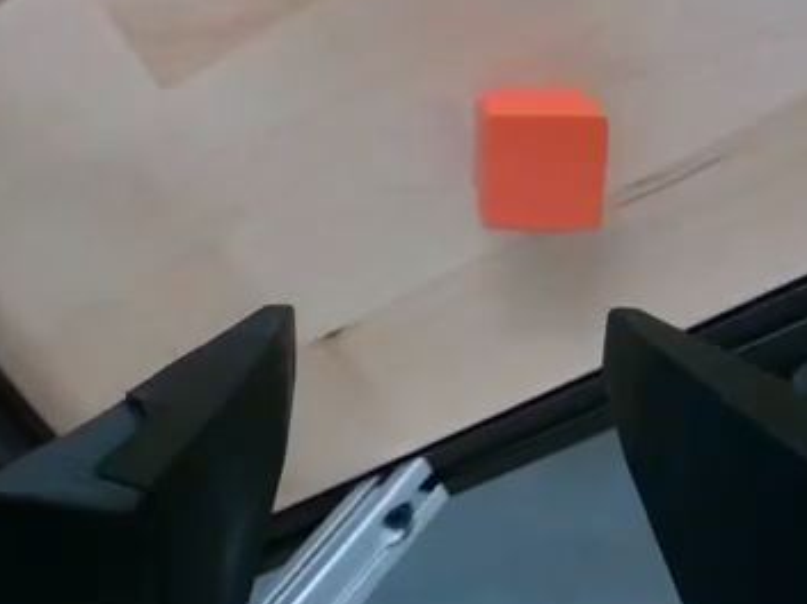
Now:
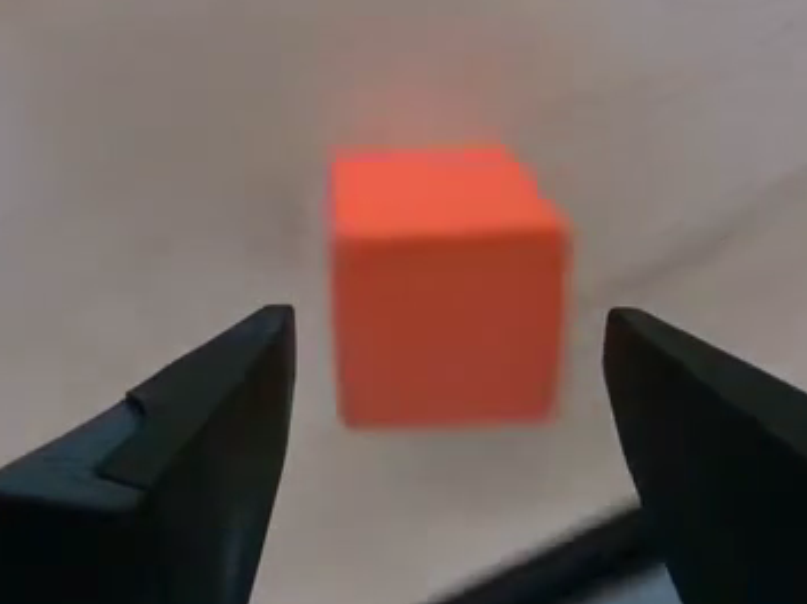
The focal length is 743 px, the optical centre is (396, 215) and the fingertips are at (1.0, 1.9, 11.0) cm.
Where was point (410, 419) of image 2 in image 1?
[527, 226]
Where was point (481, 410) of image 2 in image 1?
[566, 223]
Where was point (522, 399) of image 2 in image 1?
[584, 216]
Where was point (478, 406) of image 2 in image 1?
[565, 221]
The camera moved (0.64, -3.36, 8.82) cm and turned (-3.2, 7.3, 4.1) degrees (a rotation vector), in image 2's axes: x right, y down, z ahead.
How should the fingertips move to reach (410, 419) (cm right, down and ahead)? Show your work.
In image 1: (527, 226)
Lens distortion: small
Without the rotation = (527, 226) rotated by (3.2, -7.3, -4.1) degrees = (430, 179)
Disparity in y = 179 - 419 = -240 px
Pixels from centre = 179 - 215 = -36 px
Depth = (focal length * move down - pixels from centre * move ahead) / disparity = (743 * (-3.36) - (-36) * 8.82) / (-240) = (-2496.48 - (-317.52)) / (-240) = -2178.96 / (-240) = 9.1 cm
Right of the camera = (x - centre x) * depth / focal length = (410 - 396) * 9.1 / 743 = 0.2 cm
Down from the camera = (y - centre y) * depth / focal length = (419 - 215) * 9.1 / 743 = 2.5 cm
From the fingertips = (right, down, depth) - fingertips = (0.2, 2.5, 9.1) - (1.0, 1.9, 11.0) = (-0.8, 0.6, -1.9) cm
Is that point where the fingertips would close? yes
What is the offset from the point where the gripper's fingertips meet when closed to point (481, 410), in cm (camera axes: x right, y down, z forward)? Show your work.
In image 1: (566, 223)
Lens distortion: small
Without the rotation = (566, 223) rotated by (3.2, -7.3, -4.1) degrees = (468, 173)
Disparity in y = 173 - 410 = -237 px
Pixels from centre = 173 - 215 = -42 px
Depth = (focal length * move down - pixels from centre * move ahead) / disparity = (743 * (-3.36) - (-42) * 8.82) / (-237) = (-2496.48 - (-370.44)) / (-237) = -2126.04 / (-237) = 9.0 cm
Right of the camera = (x - centre x) * depth / focal length = (481 - 396) * 9.0 / 743 = 1.0 cm
Down from the camera = (y - centre y) * depth / focal length = (410 - 215) * 9.0 / 743 = 2.4 cm
From the fingertips = (right, down, depth) - fingertips = (1.0, 2.4, 9.0) - (1.0, 1.9, 11.0) = (0.0, 0.5, -2.0) cm
Is that point where the fingertips would close? yes
